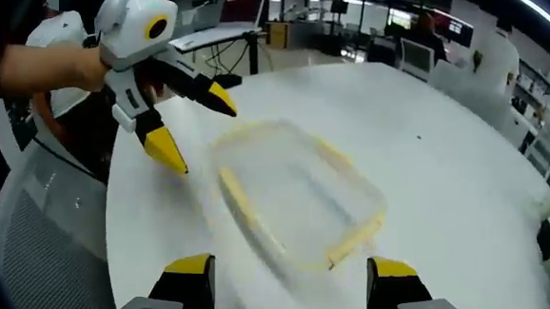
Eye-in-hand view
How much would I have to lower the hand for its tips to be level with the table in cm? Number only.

7.2

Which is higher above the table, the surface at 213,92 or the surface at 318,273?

surface at 213,92

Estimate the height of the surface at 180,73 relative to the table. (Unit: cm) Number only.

14.6

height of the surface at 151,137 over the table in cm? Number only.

11.7

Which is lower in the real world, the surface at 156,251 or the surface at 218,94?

surface at 156,251

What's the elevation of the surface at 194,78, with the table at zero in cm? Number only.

13.6

